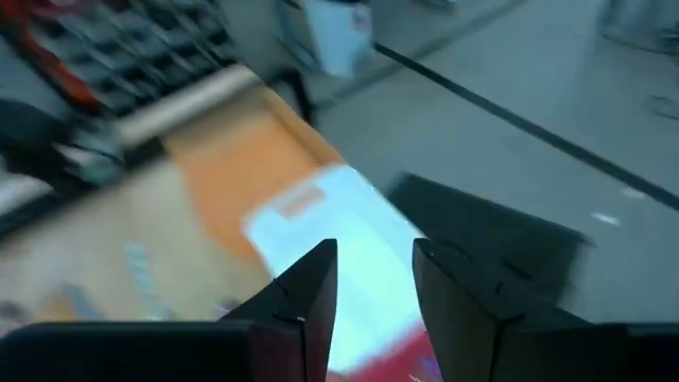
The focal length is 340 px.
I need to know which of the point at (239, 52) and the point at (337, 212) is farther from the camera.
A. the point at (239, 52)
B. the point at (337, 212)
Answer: A
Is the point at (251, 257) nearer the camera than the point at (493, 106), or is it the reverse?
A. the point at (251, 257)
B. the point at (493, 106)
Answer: A
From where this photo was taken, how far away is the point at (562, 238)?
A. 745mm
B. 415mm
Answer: A
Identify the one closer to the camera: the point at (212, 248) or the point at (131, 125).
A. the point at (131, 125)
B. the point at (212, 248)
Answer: B
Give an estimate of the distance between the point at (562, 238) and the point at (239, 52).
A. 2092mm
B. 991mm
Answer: A
